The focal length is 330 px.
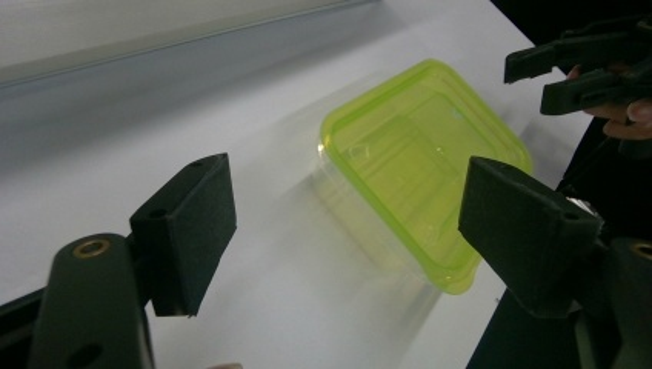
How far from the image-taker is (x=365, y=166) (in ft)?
0.78

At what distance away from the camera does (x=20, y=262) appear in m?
0.14

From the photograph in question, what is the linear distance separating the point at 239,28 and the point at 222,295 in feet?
0.62

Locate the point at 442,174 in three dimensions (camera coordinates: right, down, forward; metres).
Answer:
(0.094, -0.008, 0.270)

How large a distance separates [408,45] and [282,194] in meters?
0.24

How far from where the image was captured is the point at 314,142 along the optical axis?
231 millimetres

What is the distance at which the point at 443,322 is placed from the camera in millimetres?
207

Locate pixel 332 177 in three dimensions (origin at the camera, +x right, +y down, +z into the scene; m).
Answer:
(0.004, -0.005, 0.224)

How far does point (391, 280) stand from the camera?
0.674 ft

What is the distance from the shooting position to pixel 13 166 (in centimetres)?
14.9

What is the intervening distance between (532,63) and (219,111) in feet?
0.85

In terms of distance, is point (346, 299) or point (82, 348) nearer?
point (82, 348)

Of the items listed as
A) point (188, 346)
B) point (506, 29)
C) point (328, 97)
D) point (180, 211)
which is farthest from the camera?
point (506, 29)

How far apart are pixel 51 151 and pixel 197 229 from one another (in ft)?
0.43

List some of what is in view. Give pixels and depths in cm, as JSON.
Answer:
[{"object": "green-lidded container", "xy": [419, 162], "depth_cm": 26.5}]

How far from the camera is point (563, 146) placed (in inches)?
15.22

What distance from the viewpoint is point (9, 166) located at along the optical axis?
148 millimetres
